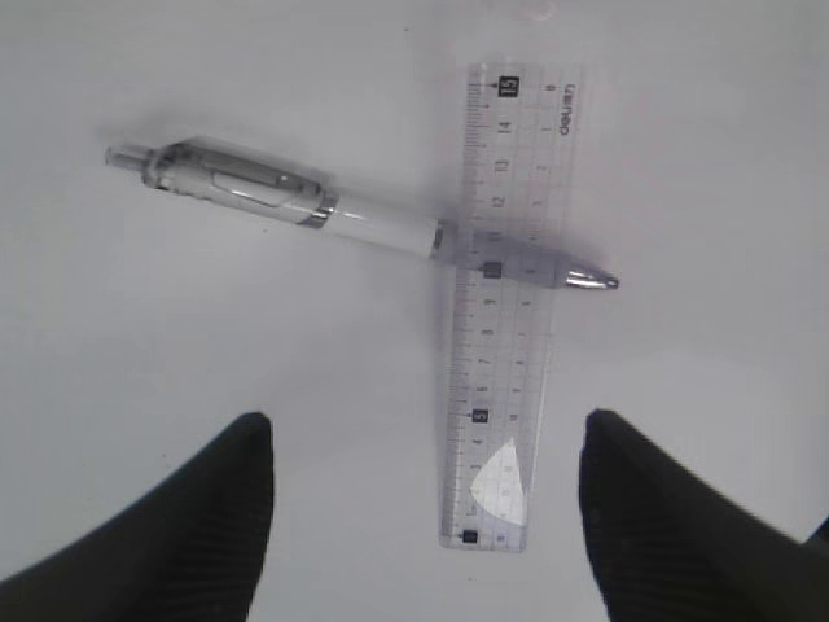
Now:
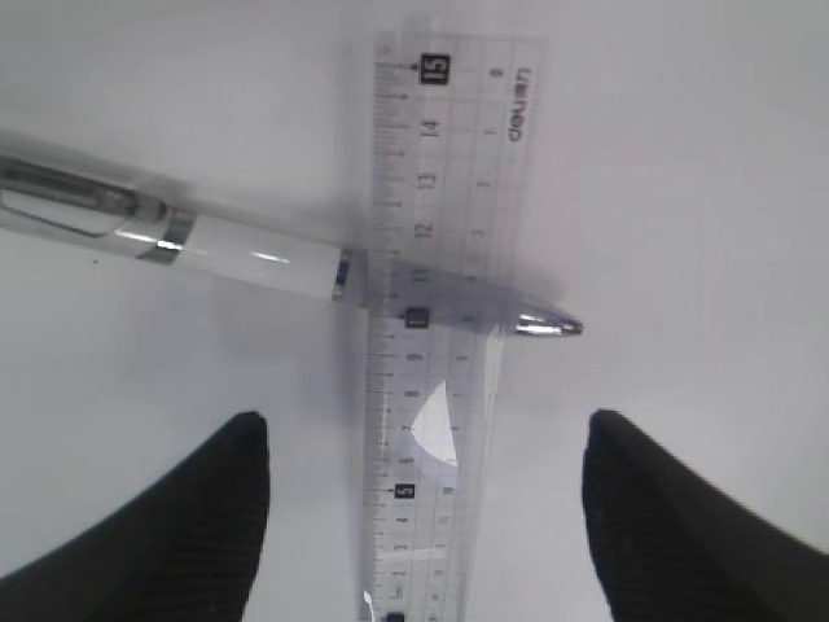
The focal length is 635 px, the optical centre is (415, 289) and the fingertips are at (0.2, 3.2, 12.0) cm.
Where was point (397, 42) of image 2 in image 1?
[483, 69]
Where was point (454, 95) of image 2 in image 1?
[521, 104]
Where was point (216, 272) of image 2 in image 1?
[351, 235]
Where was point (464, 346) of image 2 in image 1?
[527, 294]
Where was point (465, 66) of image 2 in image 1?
[529, 84]
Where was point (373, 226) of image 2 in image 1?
[462, 198]
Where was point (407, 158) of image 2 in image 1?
[488, 149]
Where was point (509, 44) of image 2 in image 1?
[560, 68]
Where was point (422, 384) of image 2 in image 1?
[495, 324]
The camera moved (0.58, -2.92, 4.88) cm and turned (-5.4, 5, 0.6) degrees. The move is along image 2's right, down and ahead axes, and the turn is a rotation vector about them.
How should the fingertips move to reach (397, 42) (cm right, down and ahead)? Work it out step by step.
In image 1: (483, 69)
Lens distortion: small
Without the rotation = (483, 69) rotated by (5.4, -5, -0.6) degrees = (426, 0)
Disparity in y = 0 − 42 = -42 px
Pixels from centre = 0 − 289 = -289 px
Depth = (focal length × move down − pixels from centre × move ahead) / disparity = (635 × (-2.92) − (-289) × 4.88) / (-42) = (-1854.2 − (-1410.32)) / (-42) = -443.88 / (-42) = 10.6 cm
Right of the camera = (x − centre x) × depth / focal length = (397 − 415) × 10.6 / 635 = -0.3 cm
Down from the camera = (y − centre y) × depth / focal length = (42 − 289) × 10.6 / 635 = -4.1 cm
Offset = (right, down, depth) − fingertips = (-0.3, -4.1, 10.6) − (0.2, 3.2, 12.0) = (-0.5, -7.3, -1.4) cm
Between the fingers? no
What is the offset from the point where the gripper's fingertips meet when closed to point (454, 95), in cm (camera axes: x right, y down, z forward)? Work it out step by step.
In image 1: (521, 104)
Lens distortion: small
Without the rotation = (521, 104) rotated by (5.4, -5, -0.6) degrees = (465, 39)
Disparity in y = 39 − 95 = -56 px
Pixels from centre = 39 − 289 = -250 px
Depth = (focal length × move down − pixels from centre × move ahead) / disparity = (635 × (-2.92) − (-250) × 4.88) / (-56) = (-1854.2 − (-1220)) / (-56) = -634.2 / (-56) = 11.3 cm
Right of the camera = (x − centre x) × depth / focal length = (454 − 415) × 11.3 / 635 = 0.7 cm
Down from the camera = (y − centre y) × depth / focal length = (95 − 289) × 11.3 / 635 = -3.5 cm
Offset = (right, down, depth) − fingertips = (0.7, -3.5, 11.3) − (0.2, 3.2, 12.0) = (0.5, -6.7, -0.7) cm
Between the fingers? no
